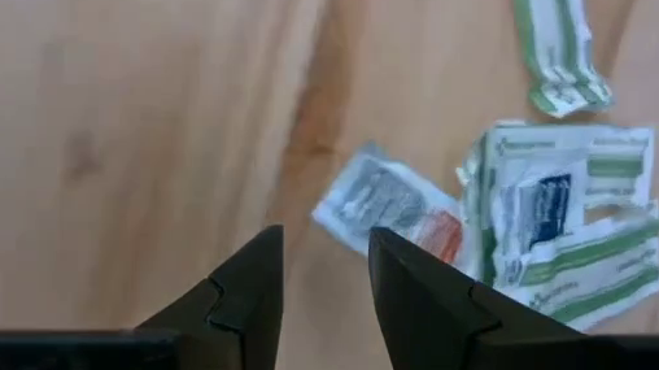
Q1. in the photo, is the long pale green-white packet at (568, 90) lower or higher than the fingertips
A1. Higher

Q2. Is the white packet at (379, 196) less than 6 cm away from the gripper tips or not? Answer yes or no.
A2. Yes

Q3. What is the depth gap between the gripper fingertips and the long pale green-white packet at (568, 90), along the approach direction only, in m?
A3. Roughly 0.061 m

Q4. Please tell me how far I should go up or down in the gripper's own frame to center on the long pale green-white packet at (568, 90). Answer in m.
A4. 0.033 m up

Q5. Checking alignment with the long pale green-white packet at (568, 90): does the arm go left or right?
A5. Right

